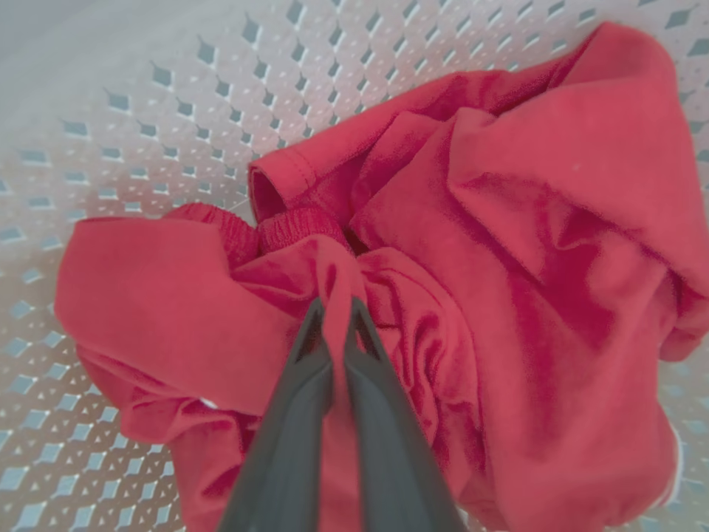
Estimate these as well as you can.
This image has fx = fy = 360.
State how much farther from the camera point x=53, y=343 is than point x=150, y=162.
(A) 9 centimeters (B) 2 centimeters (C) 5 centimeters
B

